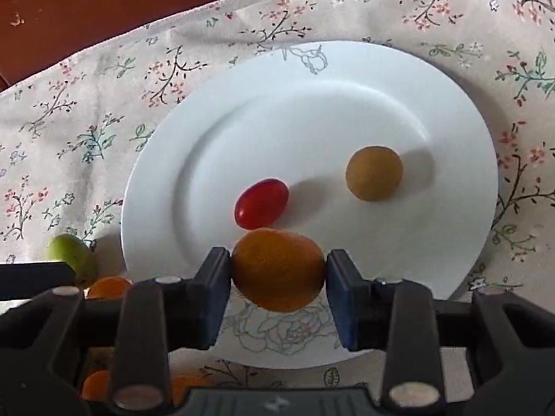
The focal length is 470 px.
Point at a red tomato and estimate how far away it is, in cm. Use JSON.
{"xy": [262, 202], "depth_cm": 23.3}
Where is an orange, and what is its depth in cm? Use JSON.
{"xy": [279, 271], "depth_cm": 13.6}
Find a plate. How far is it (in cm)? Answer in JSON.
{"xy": [433, 117], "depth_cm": 24.6}
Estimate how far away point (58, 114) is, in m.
0.369
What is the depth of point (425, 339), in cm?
7.2
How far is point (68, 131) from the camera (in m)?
0.348
